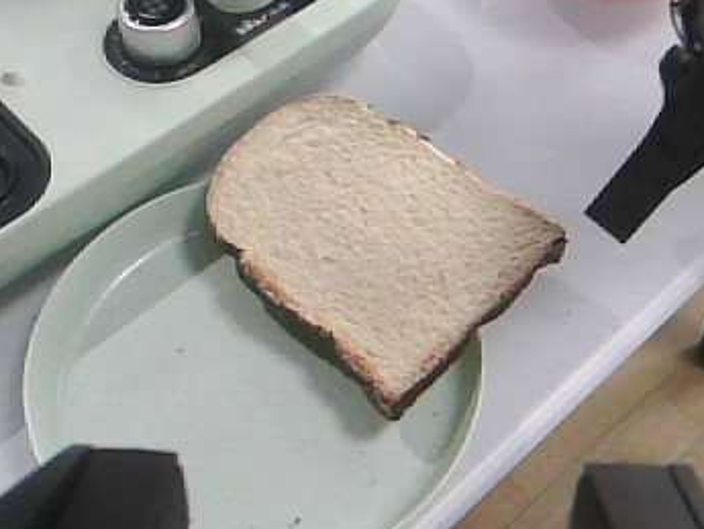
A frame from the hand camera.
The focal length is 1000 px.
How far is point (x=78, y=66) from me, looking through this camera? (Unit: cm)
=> It's roughly 44.2 cm from the lens.
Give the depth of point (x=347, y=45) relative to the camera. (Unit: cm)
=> I'd estimate 48.1 cm.
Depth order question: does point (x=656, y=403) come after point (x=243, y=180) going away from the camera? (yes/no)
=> yes
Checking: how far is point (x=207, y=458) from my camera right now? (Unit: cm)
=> The camera is 40.2 cm from point (x=207, y=458).
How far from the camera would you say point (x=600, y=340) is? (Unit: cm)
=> 43.6 cm, roughly.
